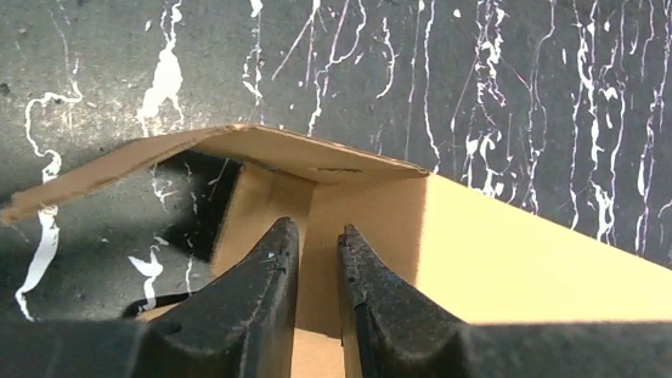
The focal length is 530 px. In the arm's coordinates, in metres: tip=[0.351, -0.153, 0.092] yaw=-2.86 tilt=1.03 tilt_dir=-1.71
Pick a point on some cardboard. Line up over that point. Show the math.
Cardboard: pixel (502, 266)
Where the gripper would land: (211, 218)
Offset right in the picture ≈ 0.056 m
Offset up in the picture ≈ -0.012 m
Picture right, in the arm's axes = (cos(yaw), sin(yaw)) = (cos(-2.86), sin(-2.86)) = (-0.961, -0.278)
Picture up, in the arm's axes = (-sin(yaw), cos(yaw)) = (0.278, -0.961)
Move = offset right · picture right + offset up · picture up = 0.056 · (-0.961, -0.278) + (-0.012) · (0.278, -0.961) = (-0.057, -0.004) m
Target = tip + move = (0.351, -0.153) + (-0.057, -0.004) = (0.294, -0.157) m
Length of the move = √((-0.057)² + (-0.004)²) = 0.057 m
Lined up before moving (within 0.02 m)? 0.057 ≥ 0.02, so no
